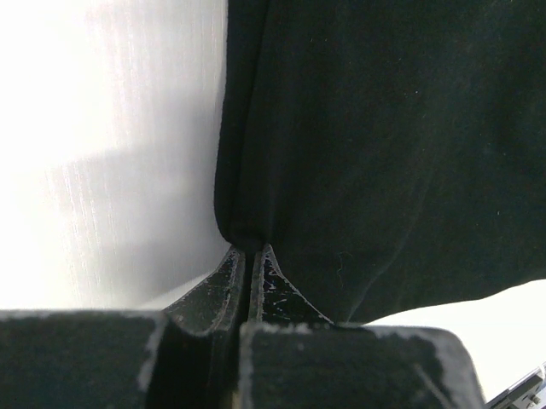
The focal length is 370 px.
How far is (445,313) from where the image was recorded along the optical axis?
0.873 feet

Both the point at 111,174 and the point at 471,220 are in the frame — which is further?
the point at 471,220

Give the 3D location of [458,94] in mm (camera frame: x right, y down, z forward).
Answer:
(83, -49, 165)

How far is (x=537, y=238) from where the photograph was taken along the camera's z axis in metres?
0.238

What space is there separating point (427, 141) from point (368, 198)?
38 millimetres

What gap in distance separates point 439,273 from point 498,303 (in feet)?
0.474

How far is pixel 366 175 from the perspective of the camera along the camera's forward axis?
154 millimetres

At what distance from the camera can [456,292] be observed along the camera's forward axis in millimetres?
231

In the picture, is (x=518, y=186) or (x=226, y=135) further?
(x=518, y=186)

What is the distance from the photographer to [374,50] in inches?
5.29

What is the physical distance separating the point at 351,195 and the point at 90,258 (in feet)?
0.333

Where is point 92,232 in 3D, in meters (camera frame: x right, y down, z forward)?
(-0.057, 0.009, 0.115)

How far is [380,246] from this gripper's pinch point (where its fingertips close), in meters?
0.065

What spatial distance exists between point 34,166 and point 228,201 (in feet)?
0.201

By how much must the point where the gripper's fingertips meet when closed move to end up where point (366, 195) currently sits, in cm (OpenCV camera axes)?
(4.8, -2.2, 0.9)

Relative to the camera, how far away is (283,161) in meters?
0.138

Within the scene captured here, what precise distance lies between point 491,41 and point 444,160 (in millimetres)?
55

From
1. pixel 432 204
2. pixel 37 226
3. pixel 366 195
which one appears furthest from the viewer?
pixel 432 204

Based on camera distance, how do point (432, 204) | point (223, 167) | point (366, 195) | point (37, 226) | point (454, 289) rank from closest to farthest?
point (37, 226), point (223, 167), point (366, 195), point (432, 204), point (454, 289)

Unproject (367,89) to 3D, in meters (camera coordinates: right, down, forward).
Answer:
(0.036, -0.044, 0.139)

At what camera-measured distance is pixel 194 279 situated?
14.3 cm

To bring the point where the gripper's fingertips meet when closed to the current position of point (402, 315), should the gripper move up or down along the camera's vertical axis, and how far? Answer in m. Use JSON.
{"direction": "down", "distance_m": 0.052}

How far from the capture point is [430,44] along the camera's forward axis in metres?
0.142

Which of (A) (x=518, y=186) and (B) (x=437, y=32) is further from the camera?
(A) (x=518, y=186)

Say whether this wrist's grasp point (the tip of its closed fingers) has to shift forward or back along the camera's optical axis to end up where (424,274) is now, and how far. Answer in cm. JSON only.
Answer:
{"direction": "forward", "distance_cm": 6.2}

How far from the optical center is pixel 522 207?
8.63 inches

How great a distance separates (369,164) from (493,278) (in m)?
0.151
